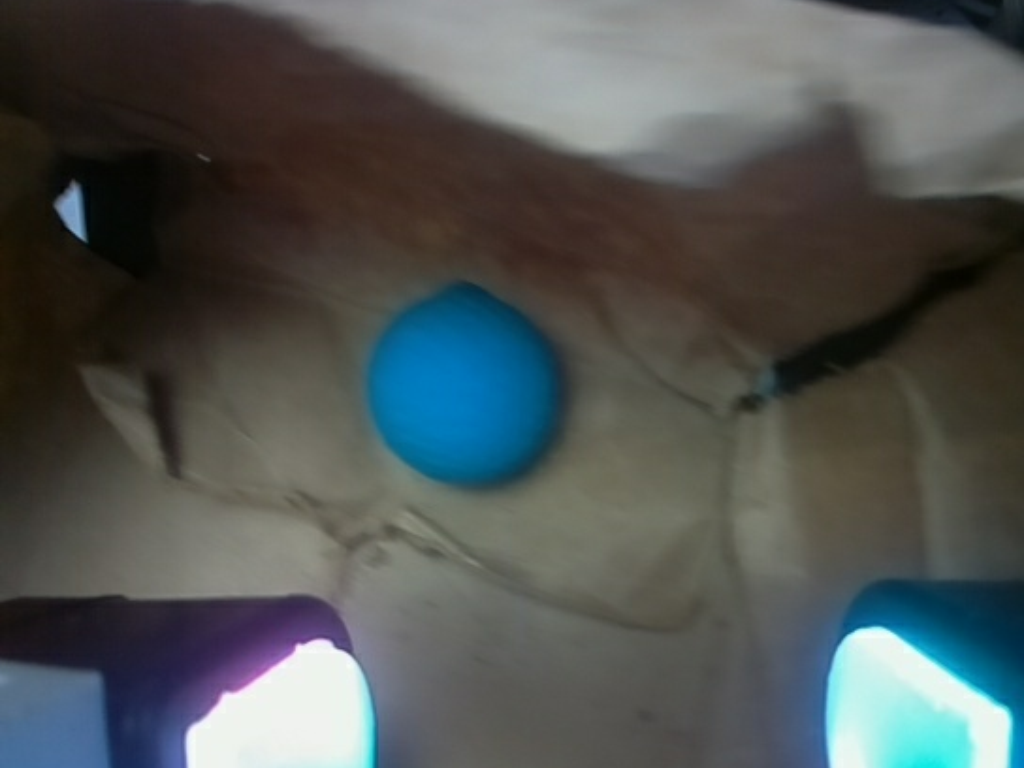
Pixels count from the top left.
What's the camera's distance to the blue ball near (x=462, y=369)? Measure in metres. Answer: Approx. 0.125 metres.
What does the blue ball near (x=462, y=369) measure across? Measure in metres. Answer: Approx. 0.041 metres.
